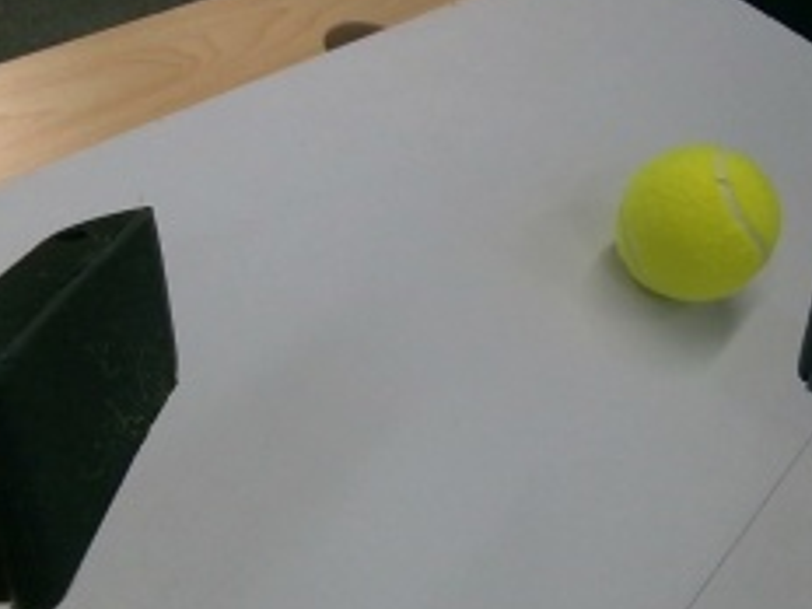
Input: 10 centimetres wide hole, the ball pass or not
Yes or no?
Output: Yes.
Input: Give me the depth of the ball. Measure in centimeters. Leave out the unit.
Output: 29.6
